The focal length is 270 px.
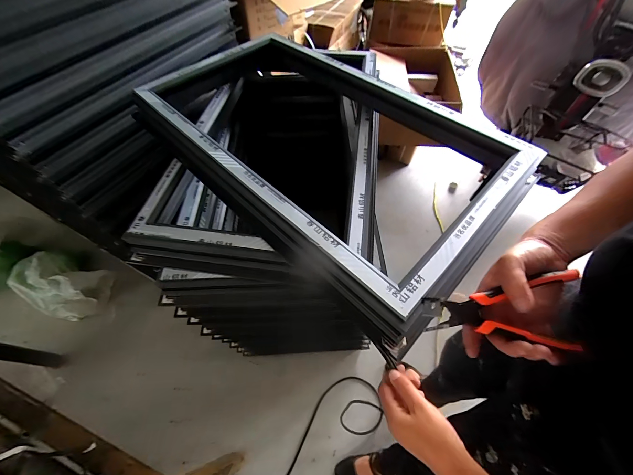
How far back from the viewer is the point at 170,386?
1156mm

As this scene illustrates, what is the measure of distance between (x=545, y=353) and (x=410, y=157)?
1714 mm

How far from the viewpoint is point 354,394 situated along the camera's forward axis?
112.1 centimetres

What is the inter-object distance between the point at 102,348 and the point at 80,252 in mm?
500

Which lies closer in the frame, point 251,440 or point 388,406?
point 388,406

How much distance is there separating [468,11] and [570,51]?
1367 mm

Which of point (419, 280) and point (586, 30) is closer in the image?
point (419, 280)

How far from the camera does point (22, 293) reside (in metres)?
1.22

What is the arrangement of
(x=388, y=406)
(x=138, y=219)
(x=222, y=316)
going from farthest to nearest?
(x=222, y=316), (x=138, y=219), (x=388, y=406)

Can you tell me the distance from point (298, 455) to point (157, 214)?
1.03m

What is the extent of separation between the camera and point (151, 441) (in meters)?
1.04

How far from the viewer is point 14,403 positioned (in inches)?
25.41

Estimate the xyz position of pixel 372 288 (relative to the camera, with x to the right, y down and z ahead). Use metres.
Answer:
(0.081, 0.075, 0.389)

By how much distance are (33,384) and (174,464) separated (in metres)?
0.73

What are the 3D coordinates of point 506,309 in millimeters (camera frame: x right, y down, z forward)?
(226, 85, 316)

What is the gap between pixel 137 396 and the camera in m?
1.11

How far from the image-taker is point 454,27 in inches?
81.52

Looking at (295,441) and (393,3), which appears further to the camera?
(393,3)

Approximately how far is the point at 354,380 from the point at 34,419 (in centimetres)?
99.6

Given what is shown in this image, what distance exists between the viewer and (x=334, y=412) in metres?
1.10

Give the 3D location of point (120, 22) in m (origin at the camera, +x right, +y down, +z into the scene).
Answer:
(-0.605, -0.661, 0.819)

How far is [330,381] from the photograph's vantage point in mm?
1147

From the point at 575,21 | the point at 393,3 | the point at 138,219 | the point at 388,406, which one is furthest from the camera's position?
the point at 393,3
